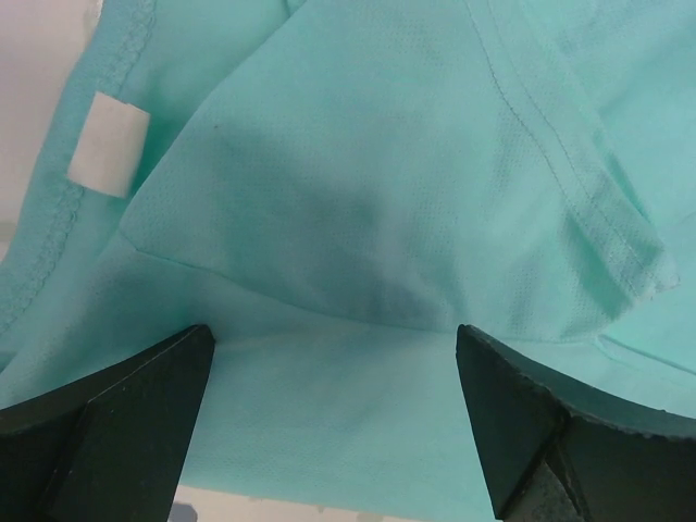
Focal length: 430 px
At what distance from the camera does the white label @ x=107, y=144 appear? Use cm. Don't use digits.
twelve centimetres
How far does the camera sit from the spot at pixel x=76, y=256? Use cm. Don't use digits.
thirteen centimetres
how much farther is the spot at pixel x=492, y=134 compared to the spot at pixel x=198, y=42
Use cm. Don't use digits.
two centimetres
What is the true 3D distance from the spot at pixel x=663, y=189 to the white label @ x=107, y=144? Use cm. Don't use digits.
twenty centimetres
what is distance of the spot at pixel x=663, y=189 to the camera
Use cm. Don't use digits.
seventeen centimetres
Please determine whether the spot at pixel x=98, y=261 is closer to the camera than the spot at pixel x=589, y=373. Reply YES or NO.
YES
Can you measure the spot at pixel x=492, y=134 to the spot at pixel x=589, y=373? Use cm. Don't use digits.
twelve centimetres
Camera distance of the spot at pixel x=199, y=325? Use cm. Don't use digits.
fourteen centimetres
